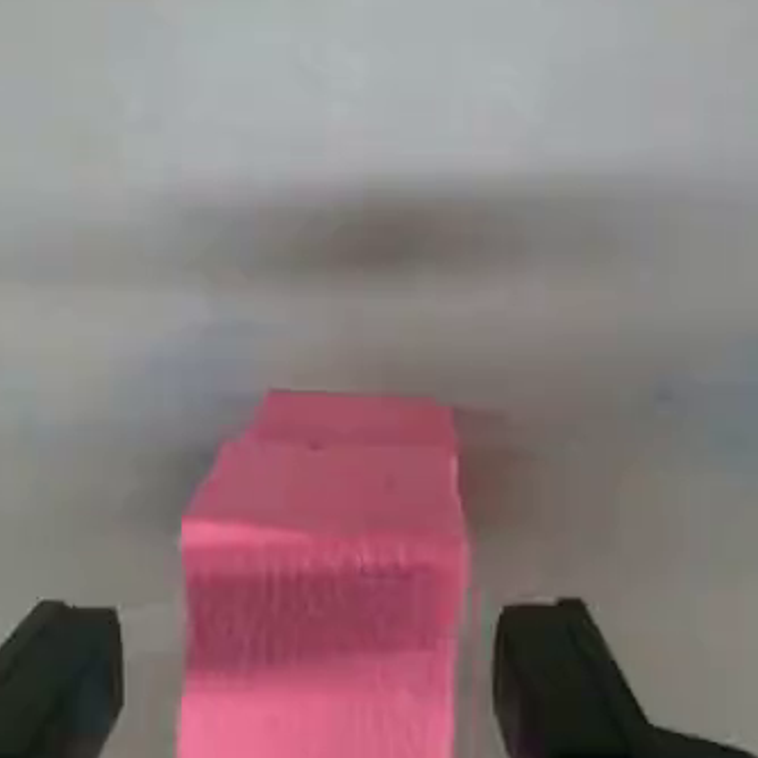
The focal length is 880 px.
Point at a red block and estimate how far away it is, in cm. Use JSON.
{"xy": [321, 584], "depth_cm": 18.3}
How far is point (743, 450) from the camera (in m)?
0.302
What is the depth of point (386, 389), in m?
0.301
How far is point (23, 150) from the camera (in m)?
0.287
